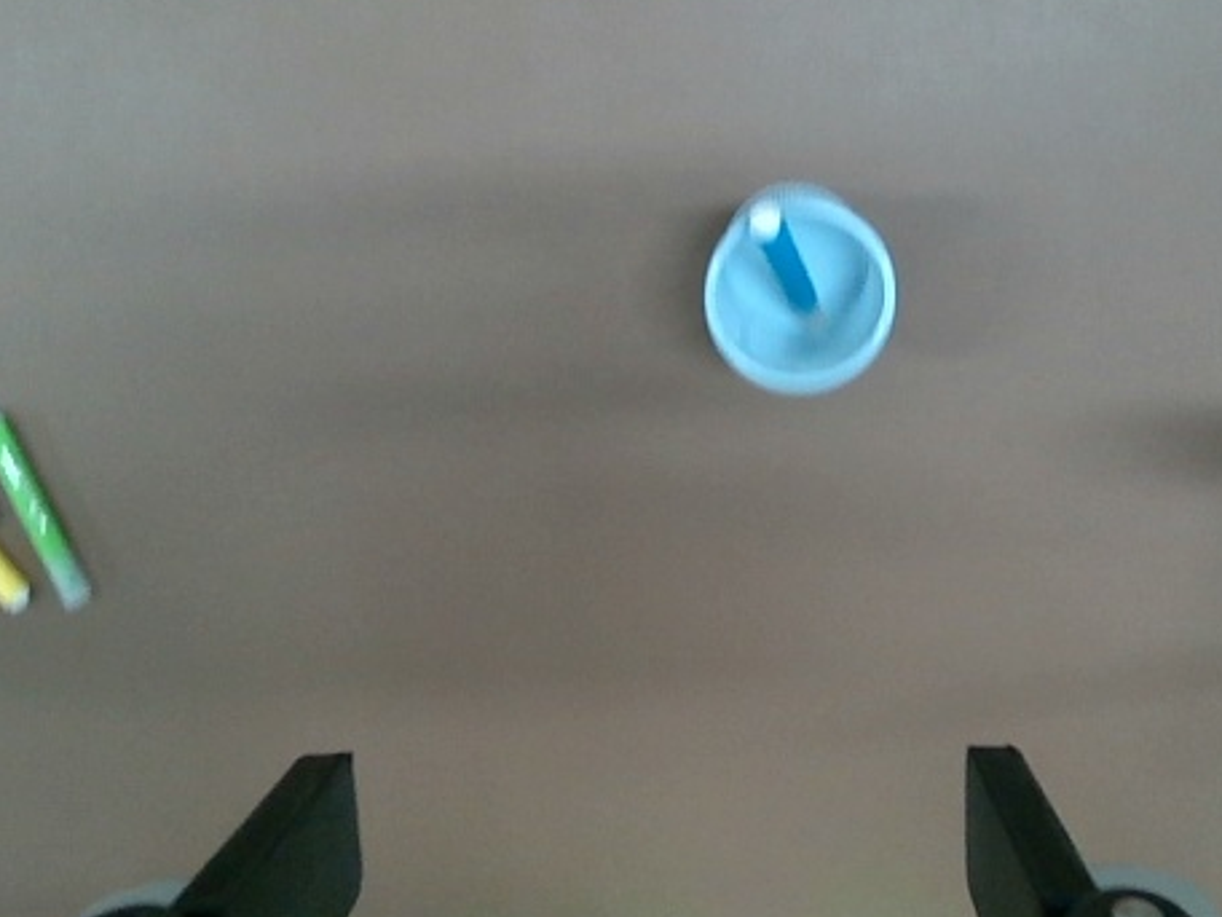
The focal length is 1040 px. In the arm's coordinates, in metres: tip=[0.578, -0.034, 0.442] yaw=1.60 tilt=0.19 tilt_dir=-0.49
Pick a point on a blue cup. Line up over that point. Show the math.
Blue cup: pixel (786, 349)
Going straight down, the gripper lands at: (774, 286)
Offset right in the picture: about 0.008 m
Offset up in the picture: about -0.027 m
Picture right, in the arm's axes = (cos(yaw), sin(yaw)) = (cos(1.60), sin(1.60)) = (-0.029, 1.000)
Picture up, in the arm's axes = (-sin(yaw), cos(yaw)) = (-1.000, -0.029)
Move = offset right * picture right + offset up * picture up = 0.008 * (-0.029, 1.000) + (-0.027) * (-1.000, -0.029) = (0.027, 0.009) m
New position = tip + move = (0.578, -0.034) + (0.027, 0.009) = (0.605, -0.025) m
Length of the move = sqrt(0.027^2 + 0.009^2) = 0.028 m
Lined up already (within 0.02 m)? 0.028 >= 0.02, so no
